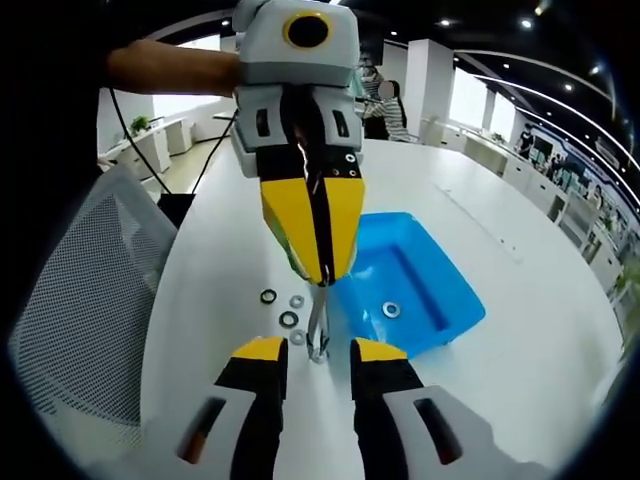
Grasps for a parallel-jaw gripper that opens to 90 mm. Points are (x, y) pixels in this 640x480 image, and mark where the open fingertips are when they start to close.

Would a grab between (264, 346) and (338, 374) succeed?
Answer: No

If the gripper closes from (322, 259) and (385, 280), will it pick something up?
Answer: No

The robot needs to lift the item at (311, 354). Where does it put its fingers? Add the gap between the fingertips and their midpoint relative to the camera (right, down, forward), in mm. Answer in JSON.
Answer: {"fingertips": [[300, 301], [347, 318]], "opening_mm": 31, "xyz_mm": [2, 39, 123]}

